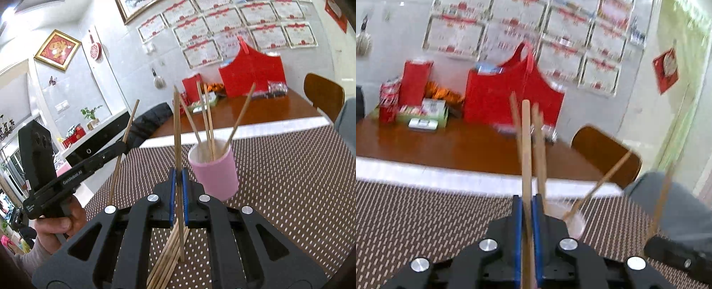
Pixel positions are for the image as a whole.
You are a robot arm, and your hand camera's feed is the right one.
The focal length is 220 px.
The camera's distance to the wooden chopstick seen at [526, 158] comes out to 6 inches.
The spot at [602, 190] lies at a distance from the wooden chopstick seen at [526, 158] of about 20 inches.
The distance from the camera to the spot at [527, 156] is 6 inches.
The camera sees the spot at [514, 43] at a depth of 38 inches.
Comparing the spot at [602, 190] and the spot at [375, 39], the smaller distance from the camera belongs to the spot at [602, 190].
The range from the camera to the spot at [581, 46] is 43 inches.
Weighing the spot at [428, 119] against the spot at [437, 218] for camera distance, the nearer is the spot at [437, 218].
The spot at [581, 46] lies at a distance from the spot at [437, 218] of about 43 inches.
